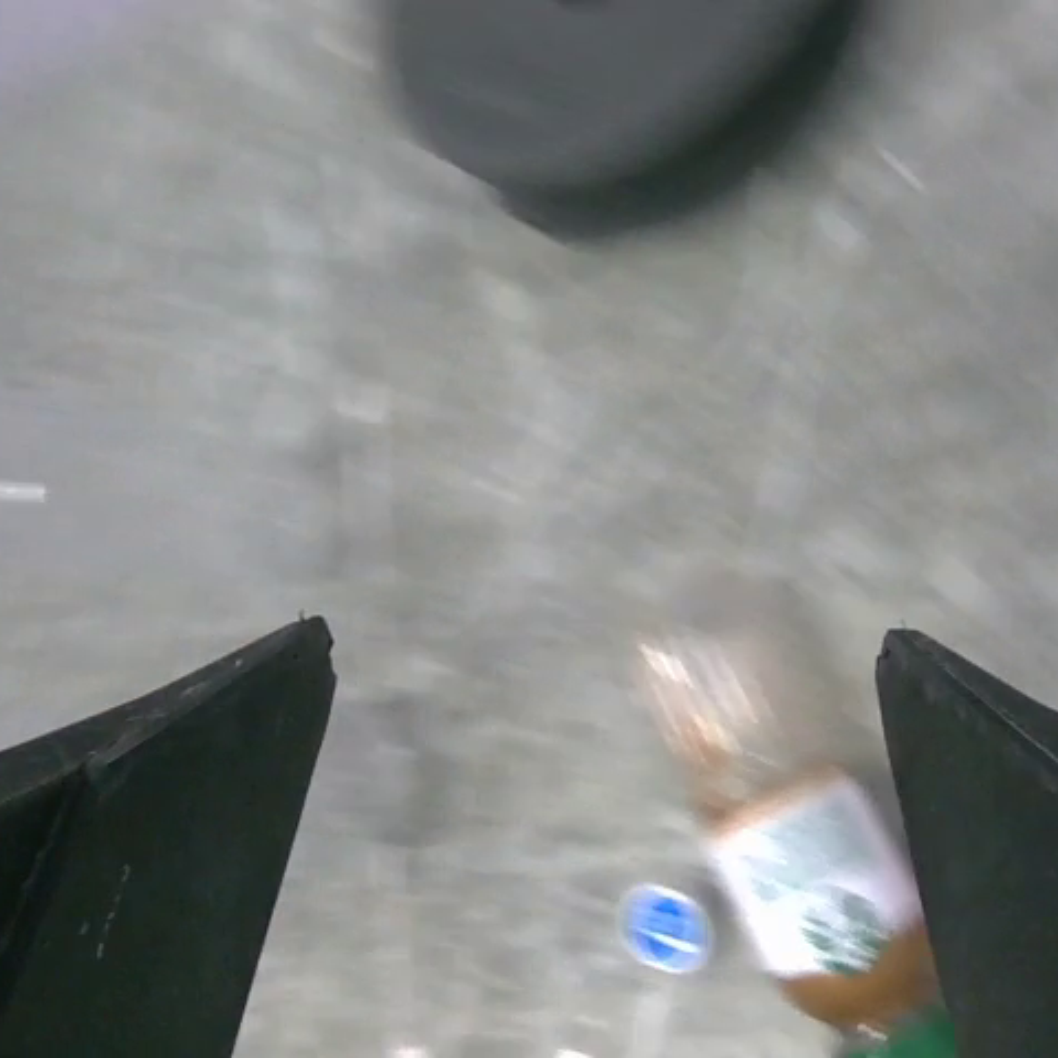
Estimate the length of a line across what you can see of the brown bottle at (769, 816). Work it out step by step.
Physical size ~ 5.3 cm
Edges: (705, 842), (859, 780)
Size in the image = sqrt((859 - 705)**2 + (842 - 780)**2) = 166 px
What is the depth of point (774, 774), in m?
0.346
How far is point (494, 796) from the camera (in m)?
0.396
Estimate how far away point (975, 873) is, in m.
0.105
